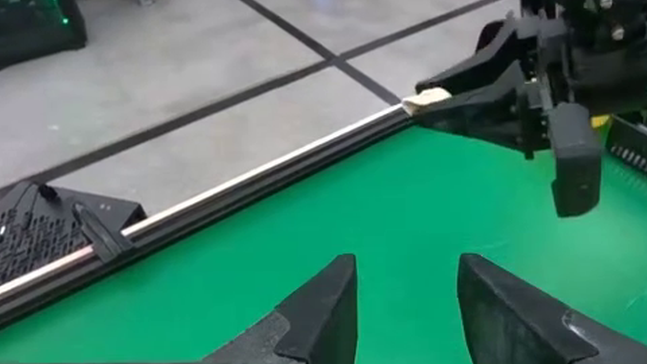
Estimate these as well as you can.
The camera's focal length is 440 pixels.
### What's the z-distance of the spot at [240, 8] from the camera? Report lengths in feet.
Roughly 10ft.

### From where the camera stands, is the spot at [146, 86] or the spot at [460, 321] closer?
the spot at [460, 321]

### What is the distance between the camera and the spot at [464, 14]? Report lengths in feet.
Estimated at 10ft.

### Tell me the distance from the viewpoint to the spot at [245, 19]. Report lengths in feet.
It's about 10ft away.

### Work out how far the spot at [318, 247] is from the spot at [245, 19]. Report lengths in feet.
approx 9ft

